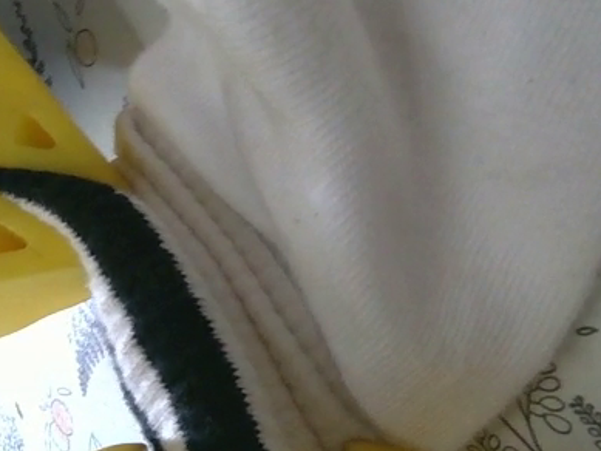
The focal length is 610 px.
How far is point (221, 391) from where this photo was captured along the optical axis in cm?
7.4

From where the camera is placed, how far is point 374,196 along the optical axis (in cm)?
8.2

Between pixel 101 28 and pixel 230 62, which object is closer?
pixel 230 62

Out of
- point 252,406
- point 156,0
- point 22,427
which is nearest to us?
point 252,406

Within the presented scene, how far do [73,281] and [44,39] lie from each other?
0.067m

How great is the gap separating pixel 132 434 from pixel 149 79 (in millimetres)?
86

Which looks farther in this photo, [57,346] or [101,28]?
[57,346]

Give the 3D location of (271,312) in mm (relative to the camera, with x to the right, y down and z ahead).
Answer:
(-4, 13, 87)

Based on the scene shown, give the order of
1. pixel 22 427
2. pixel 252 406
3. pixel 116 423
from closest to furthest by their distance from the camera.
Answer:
pixel 252 406
pixel 116 423
pixel 22 427

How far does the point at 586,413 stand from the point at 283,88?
57mm

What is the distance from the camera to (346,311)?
0.084 metres

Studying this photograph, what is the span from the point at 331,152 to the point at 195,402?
3.6cm

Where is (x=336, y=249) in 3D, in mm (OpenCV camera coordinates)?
(5, 3, 82)

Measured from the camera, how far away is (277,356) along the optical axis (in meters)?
0.086

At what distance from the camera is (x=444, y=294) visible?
0.084 meters

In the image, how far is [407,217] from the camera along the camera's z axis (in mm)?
85

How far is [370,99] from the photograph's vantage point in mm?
82

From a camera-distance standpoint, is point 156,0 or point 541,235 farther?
point 156,0

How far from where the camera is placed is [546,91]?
7.4 cm

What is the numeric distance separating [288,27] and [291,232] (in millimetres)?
27

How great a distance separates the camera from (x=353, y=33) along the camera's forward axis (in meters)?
0.082

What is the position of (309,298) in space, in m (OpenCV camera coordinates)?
(0.001, 0.011, 0.087)

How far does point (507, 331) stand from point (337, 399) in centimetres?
2.6
